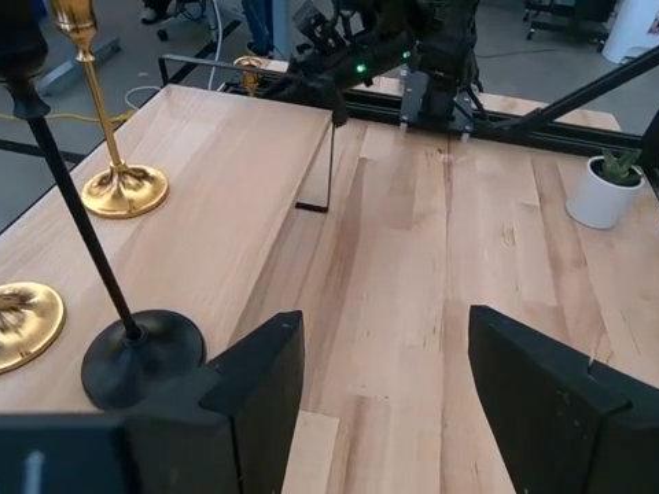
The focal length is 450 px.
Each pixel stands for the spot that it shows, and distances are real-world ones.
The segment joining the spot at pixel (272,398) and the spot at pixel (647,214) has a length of 29.7in.
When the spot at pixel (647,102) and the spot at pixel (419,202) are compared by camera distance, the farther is the spot at pixel (647,102).
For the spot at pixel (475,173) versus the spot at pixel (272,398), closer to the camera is the spot at pixel (272,398).
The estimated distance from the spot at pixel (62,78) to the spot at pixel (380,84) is 91.3in.
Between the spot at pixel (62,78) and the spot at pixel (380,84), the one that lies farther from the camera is the spot at pixel (62,78).
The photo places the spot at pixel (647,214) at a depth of 25.4in.
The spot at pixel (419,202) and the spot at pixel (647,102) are 115.9in apart.
